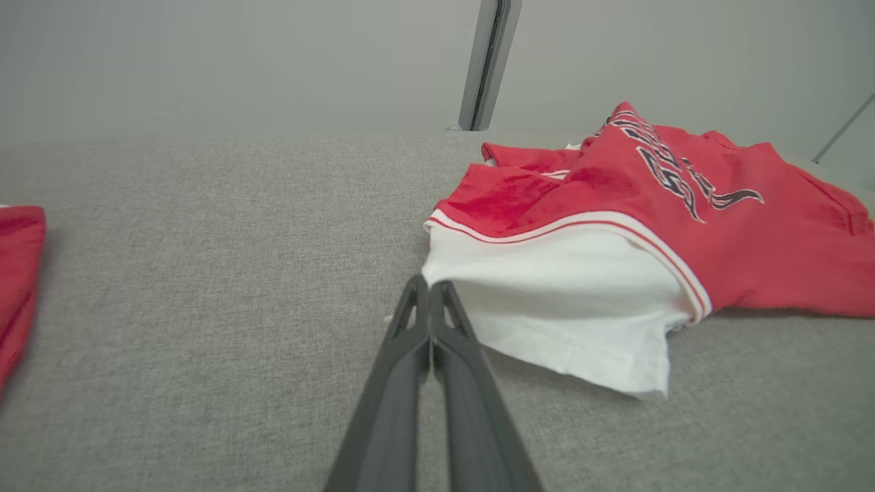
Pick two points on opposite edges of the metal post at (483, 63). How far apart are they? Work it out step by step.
Real size ≈ 6.4 cm
Endpoints: (470, 61), (504, 67)
Size in the image = √((504 - 470)² + (67 - 61)²) = 35 px
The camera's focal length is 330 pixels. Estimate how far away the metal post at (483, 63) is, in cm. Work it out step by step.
Depth = focal length · real size / size in the image = 330 · 6.4 / 35 = 60.3 cm
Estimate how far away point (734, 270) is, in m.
0.178
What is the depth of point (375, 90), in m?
0.586
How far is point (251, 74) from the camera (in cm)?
52.5
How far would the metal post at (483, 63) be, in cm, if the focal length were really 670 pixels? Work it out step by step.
Depth = focal length · real size / size in the image = 670 · 6.4 / 35 = 122.5 cm
